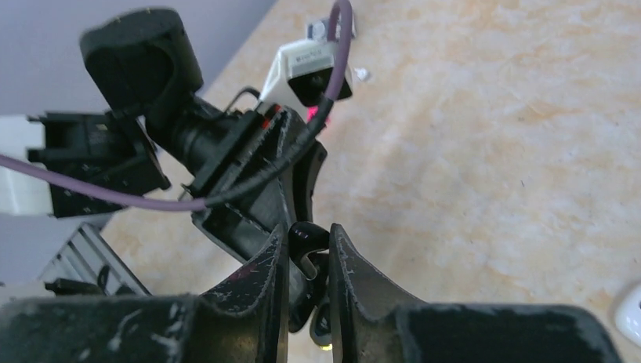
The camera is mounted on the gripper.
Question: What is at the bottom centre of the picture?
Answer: It is a black two-fingered gripper.

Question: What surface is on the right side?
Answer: Table

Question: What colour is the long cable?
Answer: The cable is purple, with a black section.

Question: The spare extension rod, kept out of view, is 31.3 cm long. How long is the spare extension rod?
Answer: 31.3 cm

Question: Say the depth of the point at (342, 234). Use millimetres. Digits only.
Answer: 129

